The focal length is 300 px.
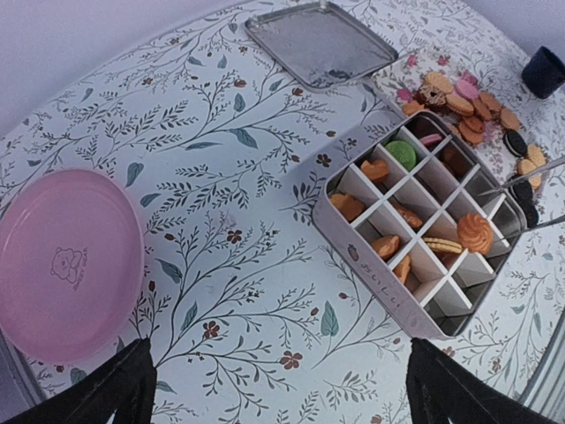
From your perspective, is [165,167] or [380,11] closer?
[165,167]

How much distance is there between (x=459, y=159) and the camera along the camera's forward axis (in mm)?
299

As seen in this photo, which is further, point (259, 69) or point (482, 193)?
point (259, 69)

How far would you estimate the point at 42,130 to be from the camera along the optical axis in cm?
31.5

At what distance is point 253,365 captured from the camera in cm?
23.9

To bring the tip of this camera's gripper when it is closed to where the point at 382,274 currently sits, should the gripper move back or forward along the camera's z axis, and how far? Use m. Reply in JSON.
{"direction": "forward", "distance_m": 0.140}

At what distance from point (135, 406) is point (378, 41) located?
526 millimetres

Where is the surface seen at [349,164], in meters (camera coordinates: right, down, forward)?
(0.062, -0.039, 0.264)

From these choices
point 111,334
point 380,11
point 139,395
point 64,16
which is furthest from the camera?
point 380,11

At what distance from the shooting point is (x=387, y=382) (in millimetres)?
239

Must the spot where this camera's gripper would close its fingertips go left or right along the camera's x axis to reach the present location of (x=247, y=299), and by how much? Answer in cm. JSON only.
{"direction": "left", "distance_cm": 2.9}

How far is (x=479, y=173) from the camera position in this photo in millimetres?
285

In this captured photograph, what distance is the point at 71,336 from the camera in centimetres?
22.5

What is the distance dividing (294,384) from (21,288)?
296 millimetres

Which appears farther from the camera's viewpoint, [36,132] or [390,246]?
[36,132]

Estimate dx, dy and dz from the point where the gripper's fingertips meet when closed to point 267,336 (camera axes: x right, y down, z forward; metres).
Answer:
(-0.012, 0.062, 0.157)

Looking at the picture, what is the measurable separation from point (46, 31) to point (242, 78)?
28.7 cm

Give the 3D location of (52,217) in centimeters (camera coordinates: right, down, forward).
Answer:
(-24.8, 1.1, 26.4)

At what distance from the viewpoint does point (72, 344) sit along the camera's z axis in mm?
222

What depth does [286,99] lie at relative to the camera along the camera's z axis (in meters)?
0.357

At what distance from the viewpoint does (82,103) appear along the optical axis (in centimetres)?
33.5

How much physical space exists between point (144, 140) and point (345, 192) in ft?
0.759

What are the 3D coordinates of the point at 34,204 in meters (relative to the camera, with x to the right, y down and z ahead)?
(-0.274, -0.004, 0.260)

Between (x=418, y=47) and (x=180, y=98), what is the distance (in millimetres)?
407

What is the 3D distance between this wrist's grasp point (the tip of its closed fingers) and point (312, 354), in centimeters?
17.5

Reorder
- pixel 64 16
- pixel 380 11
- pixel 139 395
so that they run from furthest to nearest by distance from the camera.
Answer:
1. pixel 380 11
2. pixel 64 16
3. pixel 139 395

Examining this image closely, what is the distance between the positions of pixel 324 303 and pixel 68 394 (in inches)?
9.33
